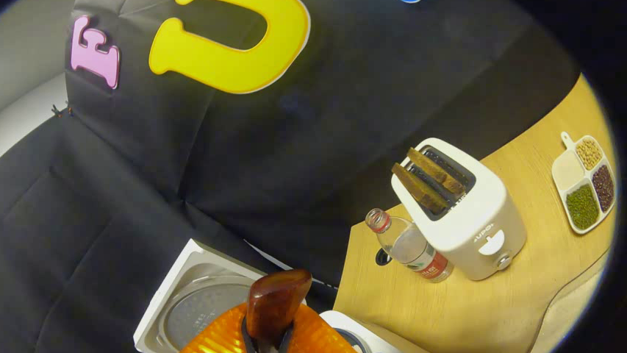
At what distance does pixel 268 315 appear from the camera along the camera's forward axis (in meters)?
0.084

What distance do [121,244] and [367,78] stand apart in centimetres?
106.3

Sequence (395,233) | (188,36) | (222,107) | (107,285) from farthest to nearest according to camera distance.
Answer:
(107,285)
(222,107)
(188,36)
(395,233)

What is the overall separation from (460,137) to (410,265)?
0.289 meters

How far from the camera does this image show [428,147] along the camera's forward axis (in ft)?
1.246

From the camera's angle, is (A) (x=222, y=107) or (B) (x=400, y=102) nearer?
(B) (x=400, y=102)

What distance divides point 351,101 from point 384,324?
0.488 meters

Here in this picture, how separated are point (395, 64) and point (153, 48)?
512 mm

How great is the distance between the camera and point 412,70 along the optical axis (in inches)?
13.46

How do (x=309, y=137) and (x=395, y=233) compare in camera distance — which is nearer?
(x=395, y=233)

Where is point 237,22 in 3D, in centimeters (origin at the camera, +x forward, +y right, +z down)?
(33.2, -11.5, -32.9)

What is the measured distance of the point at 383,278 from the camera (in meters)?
0.477

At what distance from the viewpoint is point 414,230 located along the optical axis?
30.3 centimetres

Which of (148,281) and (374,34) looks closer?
(374,34)

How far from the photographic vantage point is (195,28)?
0.342 m

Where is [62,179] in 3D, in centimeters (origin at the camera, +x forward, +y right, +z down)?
(56.6, -104.3, -2.8)

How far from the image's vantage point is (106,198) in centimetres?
61.3

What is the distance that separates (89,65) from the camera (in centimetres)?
39.1

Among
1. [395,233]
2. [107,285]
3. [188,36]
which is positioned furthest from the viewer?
[107,285]

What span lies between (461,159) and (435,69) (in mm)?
177

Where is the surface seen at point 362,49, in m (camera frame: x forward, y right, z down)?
(0.341, 0.095, -0.242)

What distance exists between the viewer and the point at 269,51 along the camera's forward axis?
0.370 m

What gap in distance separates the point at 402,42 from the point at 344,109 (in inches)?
7.47
